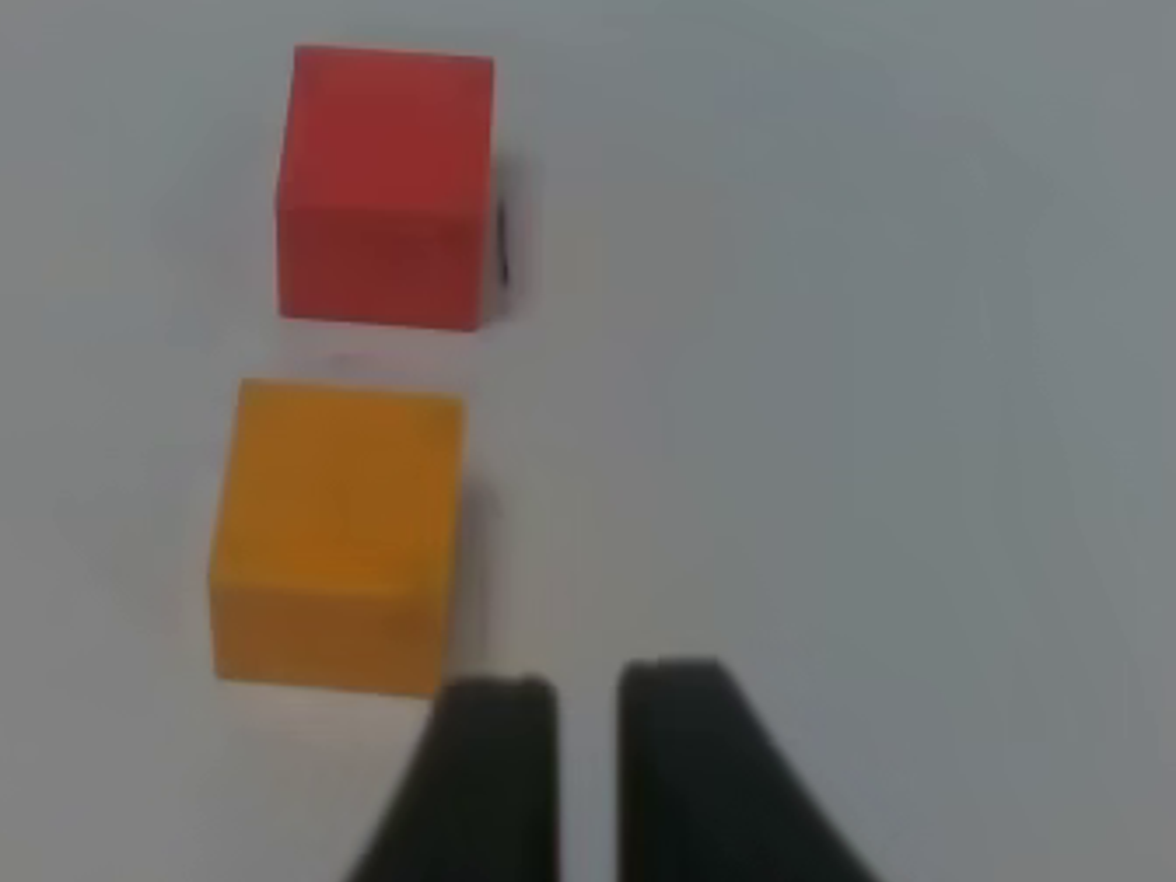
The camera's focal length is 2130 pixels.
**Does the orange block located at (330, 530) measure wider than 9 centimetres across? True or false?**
False

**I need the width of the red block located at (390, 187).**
About 4.1 centimetres.

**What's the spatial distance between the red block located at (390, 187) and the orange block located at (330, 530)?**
It's about 7.3 centimetres.

